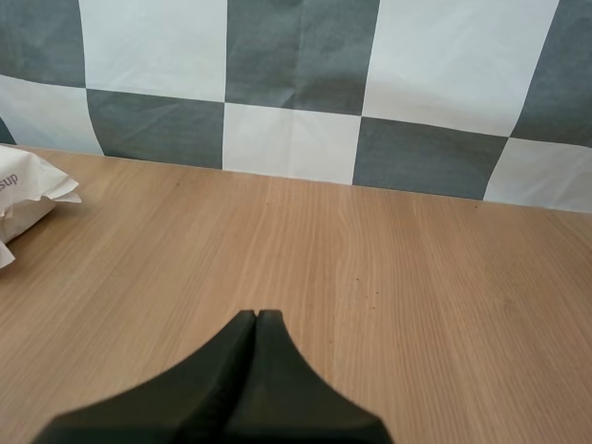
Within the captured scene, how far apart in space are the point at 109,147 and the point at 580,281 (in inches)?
20.01

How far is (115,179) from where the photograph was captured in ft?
1.330

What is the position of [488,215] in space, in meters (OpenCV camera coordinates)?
(0.210, -0.007, 0.399)

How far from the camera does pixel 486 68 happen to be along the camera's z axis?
354 mm

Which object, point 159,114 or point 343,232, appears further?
point 159,114

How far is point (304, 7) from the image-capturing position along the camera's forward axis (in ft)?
1.208

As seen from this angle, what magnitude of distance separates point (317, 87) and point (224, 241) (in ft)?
0.640

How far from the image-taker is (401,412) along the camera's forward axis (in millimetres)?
213

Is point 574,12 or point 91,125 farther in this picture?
point 91,125

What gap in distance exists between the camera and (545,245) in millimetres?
357

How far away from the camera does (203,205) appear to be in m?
0.377

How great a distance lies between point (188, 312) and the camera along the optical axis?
0.265 metres

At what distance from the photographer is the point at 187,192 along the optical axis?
395 millimetres

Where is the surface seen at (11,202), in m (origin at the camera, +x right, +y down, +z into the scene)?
(-0.222, -0.015, 0.289)

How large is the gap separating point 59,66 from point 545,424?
1.753ft

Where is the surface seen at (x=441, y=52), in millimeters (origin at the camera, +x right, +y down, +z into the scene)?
(142, -166, 357)

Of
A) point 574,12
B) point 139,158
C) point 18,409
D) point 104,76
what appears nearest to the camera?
point 18,409

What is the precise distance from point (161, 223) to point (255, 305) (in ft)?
0.440

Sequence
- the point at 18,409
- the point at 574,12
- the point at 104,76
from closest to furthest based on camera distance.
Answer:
the point at 18,409 < the point at 574,12 < the point at 104,76

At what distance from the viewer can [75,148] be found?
453mm

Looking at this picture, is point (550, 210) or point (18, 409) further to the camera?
point (550, 210)

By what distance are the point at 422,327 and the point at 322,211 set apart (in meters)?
0.161

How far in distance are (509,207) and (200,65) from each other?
38.0 cm
